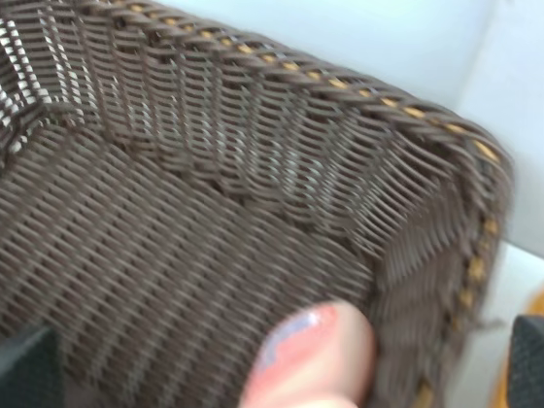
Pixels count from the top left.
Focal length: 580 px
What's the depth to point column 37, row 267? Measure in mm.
394 mm, roughly.
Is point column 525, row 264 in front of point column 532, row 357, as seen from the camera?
no
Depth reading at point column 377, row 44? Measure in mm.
I'd estimate 380 mm.
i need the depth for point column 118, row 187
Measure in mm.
423 mm or so.
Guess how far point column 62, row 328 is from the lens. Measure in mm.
That's 374 mm.
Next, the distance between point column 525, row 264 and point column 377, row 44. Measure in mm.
Straight line: 169 mm.
